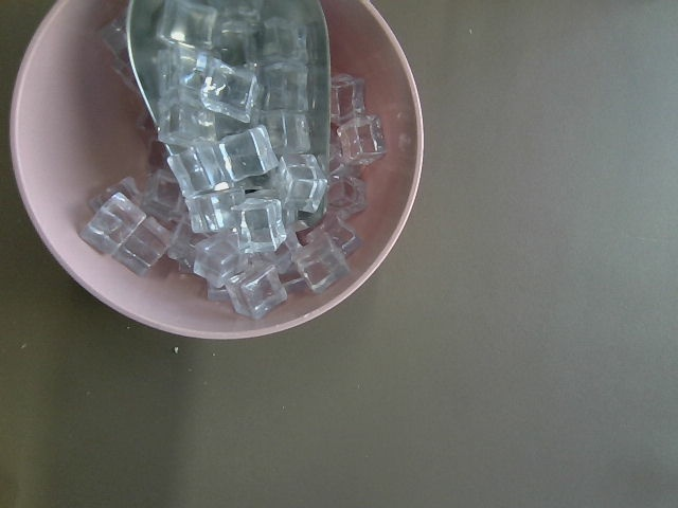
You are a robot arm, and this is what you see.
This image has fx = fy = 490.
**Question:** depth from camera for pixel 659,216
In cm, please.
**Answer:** 36.7 cm

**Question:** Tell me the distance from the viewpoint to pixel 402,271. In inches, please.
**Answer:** 13.7 in

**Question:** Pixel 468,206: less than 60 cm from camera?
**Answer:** yes

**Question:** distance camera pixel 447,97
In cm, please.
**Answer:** 34.8 cm

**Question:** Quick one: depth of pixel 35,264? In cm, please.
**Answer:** 32.3 cm

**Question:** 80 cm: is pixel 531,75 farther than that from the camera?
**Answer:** no

